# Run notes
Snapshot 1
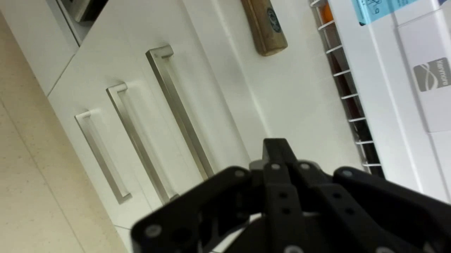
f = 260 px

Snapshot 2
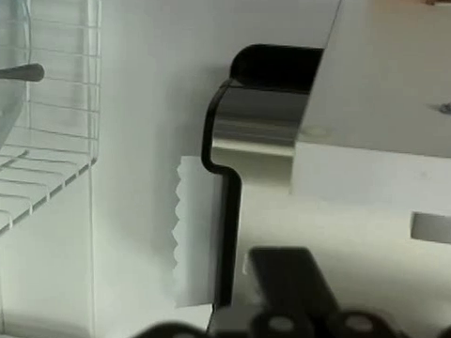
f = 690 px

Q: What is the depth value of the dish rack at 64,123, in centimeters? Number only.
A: 94.1
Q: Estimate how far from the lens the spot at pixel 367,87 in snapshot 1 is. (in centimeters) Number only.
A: 34.2
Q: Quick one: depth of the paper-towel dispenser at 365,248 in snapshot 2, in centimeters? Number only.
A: 74.5
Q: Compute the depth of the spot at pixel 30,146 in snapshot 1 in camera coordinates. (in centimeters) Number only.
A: 85.3
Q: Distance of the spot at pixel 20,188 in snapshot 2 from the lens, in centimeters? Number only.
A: 96.4
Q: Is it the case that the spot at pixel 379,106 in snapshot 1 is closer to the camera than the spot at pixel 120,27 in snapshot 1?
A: yes
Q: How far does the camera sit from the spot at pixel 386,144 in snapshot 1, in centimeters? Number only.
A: 34.8
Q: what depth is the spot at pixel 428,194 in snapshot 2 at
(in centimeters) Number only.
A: 21.7
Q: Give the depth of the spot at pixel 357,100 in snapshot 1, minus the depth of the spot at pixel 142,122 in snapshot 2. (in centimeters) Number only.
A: -57.0
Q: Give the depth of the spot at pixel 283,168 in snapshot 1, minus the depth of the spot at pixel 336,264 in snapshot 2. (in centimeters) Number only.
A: -63.2
